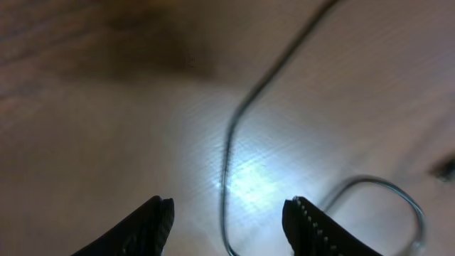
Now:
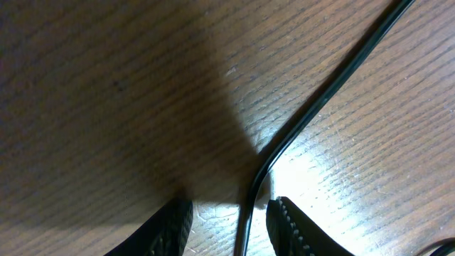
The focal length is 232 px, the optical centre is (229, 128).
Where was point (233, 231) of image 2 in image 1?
[222, 158]
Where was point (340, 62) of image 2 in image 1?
[276, 64]
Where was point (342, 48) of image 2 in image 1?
[277, 57]
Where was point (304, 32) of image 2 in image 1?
[256, 49]
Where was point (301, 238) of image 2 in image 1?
on the gripper
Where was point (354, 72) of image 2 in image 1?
[284, 69]
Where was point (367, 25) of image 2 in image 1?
[289, 45]
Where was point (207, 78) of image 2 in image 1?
[209, 71]
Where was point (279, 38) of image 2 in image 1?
[243, 52]
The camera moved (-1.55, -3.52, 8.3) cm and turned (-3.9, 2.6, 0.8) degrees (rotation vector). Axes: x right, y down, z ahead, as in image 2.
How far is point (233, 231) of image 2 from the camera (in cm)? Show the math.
In image 1: (222, 158)
Lens distortion: small
Corrected for the turn = (222, 158) rotated by (3.9, -2.6, -0.8) degrees = (212, 142)
Parallax in y = 142 - 231 = -89 px
Pixels from centre = 142 - 128 = 14 px
Depth = (focal length × move down - pixels from centre × move ahead) / parallax = (232 × (-3.52) - 14 × 8.3) / (-89) = (-816.64 - 116.2) / (-89) = -932.84 / (-89) = 10.5 cm
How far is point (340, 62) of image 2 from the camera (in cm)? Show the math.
In image 1: (276, 64)
Lens distortion: small
Corrected for the turn = (276, 64) rotated by (3.9, -2.6, -0.8) degrees = (265, 47)
Parallax in x = 265 - 340 = -75 px
Pixels from centre = 265 - 229 = 36 px
Depth = (focal length × move right - pixels from centre × move ahead) / parallax = (232 × (-1.55) - 36 × 8.3) / (-75) = (-359.6 - 298.8) / (-75) = -658.4 / (-75) = 8.8 cm
